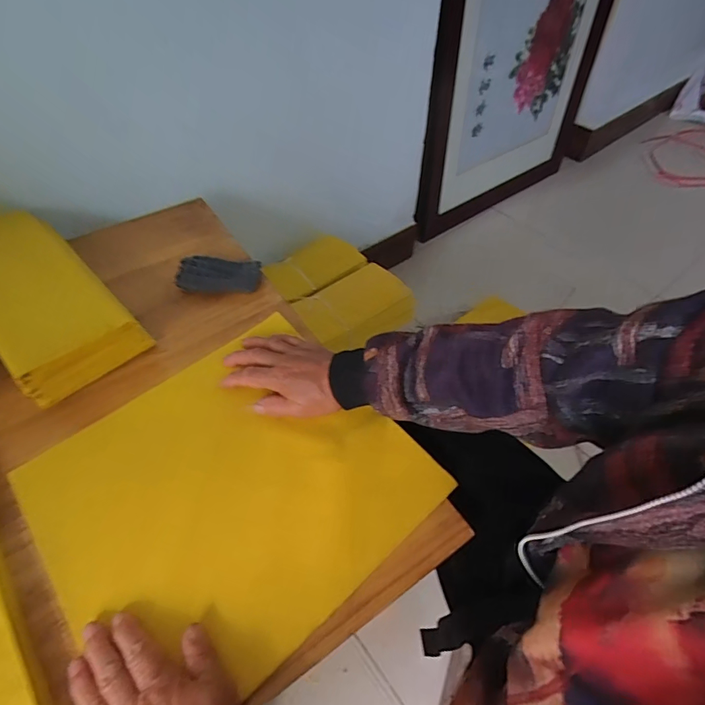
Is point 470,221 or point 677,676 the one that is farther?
point 470,221

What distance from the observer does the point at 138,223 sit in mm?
649

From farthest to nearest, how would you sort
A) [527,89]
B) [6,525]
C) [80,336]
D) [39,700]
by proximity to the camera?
1. [527,89]
2. [80,336]
3. [6,525]
4. [39,700]

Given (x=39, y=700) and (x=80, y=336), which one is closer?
(x=39, y=700)

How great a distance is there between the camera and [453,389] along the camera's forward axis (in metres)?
0.372

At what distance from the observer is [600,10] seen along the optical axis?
1340 mm

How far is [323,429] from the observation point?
435mm

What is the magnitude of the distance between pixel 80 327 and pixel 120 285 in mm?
148

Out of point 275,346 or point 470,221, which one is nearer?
point 275,346

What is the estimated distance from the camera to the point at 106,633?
322mm

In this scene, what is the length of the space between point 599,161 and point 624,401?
5.880 feet

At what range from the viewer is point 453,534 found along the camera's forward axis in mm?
376

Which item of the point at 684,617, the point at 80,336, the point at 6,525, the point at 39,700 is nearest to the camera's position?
the point at 684,617

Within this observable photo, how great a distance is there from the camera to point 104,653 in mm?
310

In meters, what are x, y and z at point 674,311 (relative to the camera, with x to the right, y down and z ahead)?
(0.190, -0.024, 0.248)

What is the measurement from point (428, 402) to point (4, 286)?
482 mm

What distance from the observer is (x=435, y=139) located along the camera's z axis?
1091 millimetres

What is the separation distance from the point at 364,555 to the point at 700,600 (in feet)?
0.814

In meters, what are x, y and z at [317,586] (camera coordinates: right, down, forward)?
(-0.029, 0.196, 0.353)

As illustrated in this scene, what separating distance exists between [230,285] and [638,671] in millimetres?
526

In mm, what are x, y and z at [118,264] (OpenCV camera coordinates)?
(-341, -128, 612)

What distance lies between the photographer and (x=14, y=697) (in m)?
0.298

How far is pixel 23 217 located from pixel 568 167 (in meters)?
1.729
